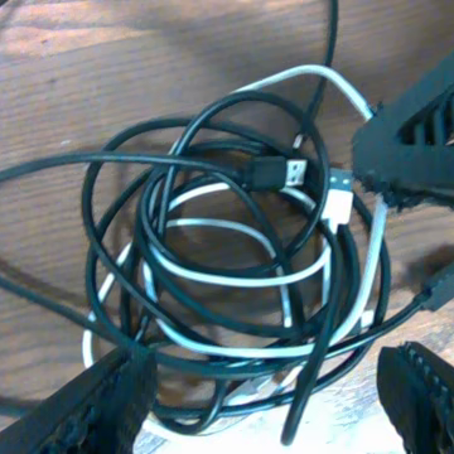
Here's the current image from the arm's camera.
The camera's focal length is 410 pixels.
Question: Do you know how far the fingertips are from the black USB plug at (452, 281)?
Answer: 0.124 metres

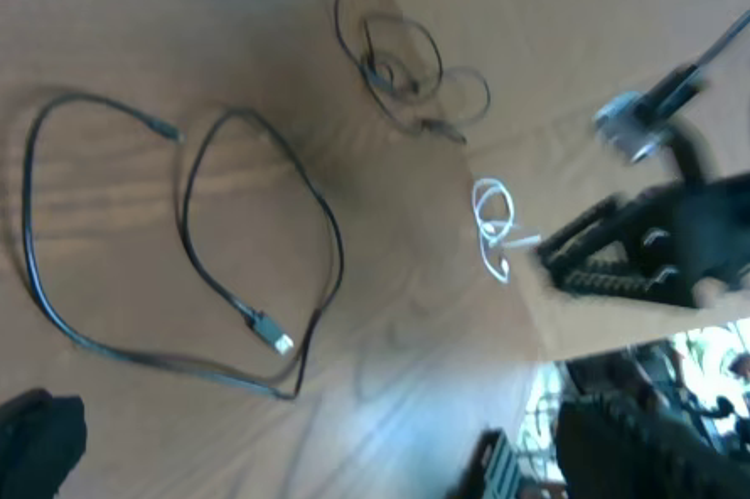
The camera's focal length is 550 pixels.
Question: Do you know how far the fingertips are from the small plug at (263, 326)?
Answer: 0.337 metres

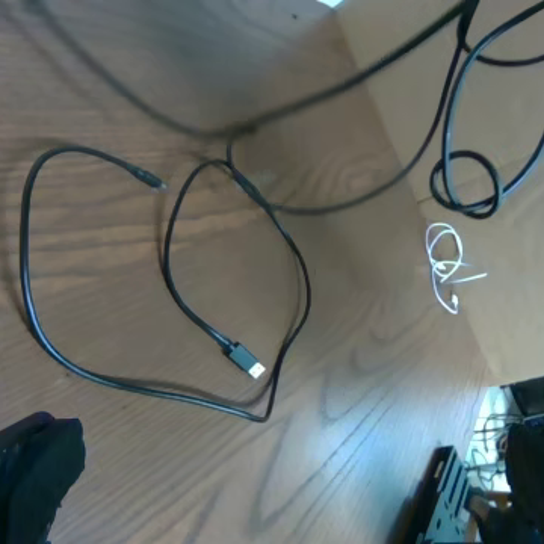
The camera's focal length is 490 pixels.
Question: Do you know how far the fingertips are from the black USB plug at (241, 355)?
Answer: 0.339 metres

